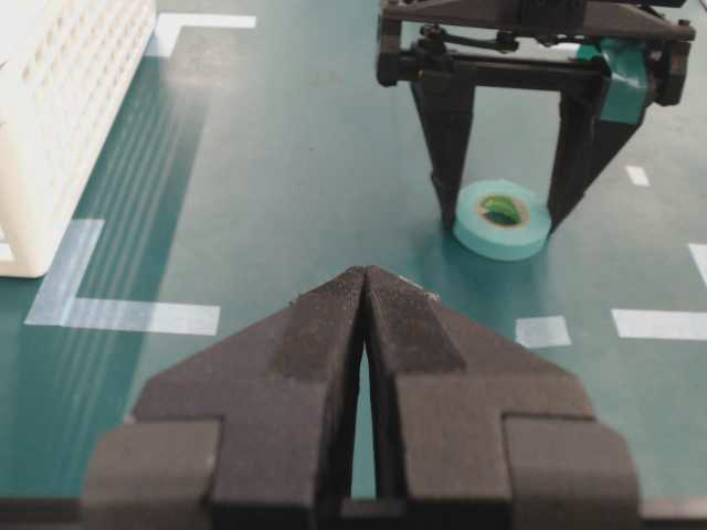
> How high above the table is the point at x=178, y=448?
Approx. 20.4 cm
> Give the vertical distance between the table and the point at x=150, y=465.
Approx. 20.4 cm
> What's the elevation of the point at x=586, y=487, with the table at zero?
Approx. 20.7 cm
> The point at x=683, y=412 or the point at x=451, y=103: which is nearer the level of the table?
The point at x=683, y=412
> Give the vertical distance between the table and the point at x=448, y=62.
Approx. 10.5 cm
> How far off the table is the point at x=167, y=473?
Approx. 20.4 cm
